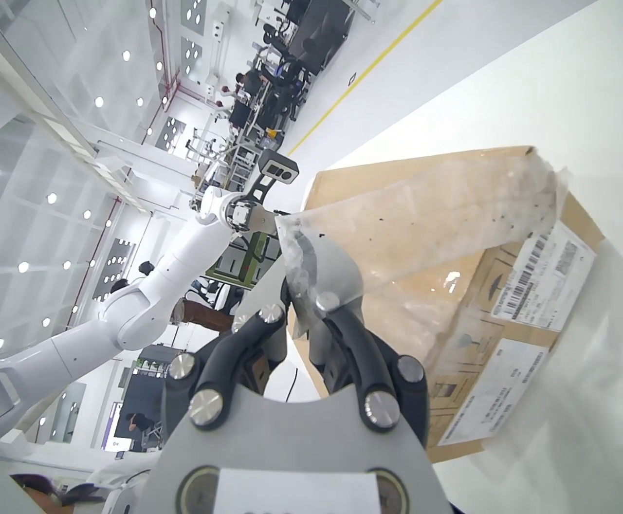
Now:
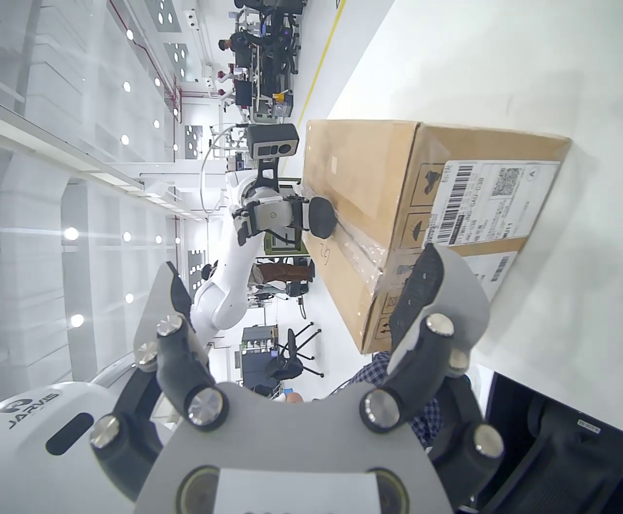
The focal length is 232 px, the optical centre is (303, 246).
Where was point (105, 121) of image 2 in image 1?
[87, 77]
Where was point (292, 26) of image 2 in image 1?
[305, 81]
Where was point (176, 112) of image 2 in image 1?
[165, 101]
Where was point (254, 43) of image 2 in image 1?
[266, 78]
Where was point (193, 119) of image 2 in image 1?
[179, 115]
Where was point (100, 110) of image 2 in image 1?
[87, 63]
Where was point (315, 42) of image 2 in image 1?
[321, 102]
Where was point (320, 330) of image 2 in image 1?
hidden
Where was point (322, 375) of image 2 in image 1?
hidden
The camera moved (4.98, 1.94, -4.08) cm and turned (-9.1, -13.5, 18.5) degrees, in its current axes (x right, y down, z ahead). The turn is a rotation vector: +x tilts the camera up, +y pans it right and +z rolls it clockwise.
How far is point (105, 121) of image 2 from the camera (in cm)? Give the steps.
In image 1: (87, 77)
Lens distortion: too large to triangulate
Estimated depth ≈ 407.5 cm
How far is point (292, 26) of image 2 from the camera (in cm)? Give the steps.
In image 1: (305, 81)
Lens distortion: too large to triangulate
Estimated depth ≈ 360.2 cm
